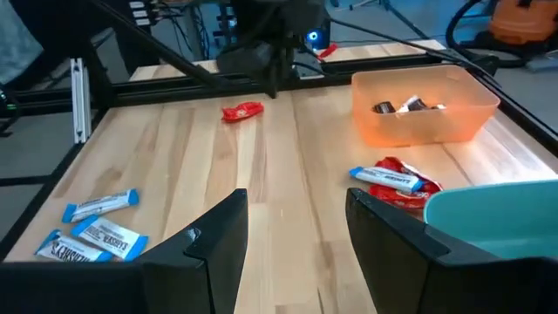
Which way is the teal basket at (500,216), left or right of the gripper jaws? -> Right, I think.
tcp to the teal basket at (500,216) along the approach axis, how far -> The teal basket at (500,216): 0.148 m.
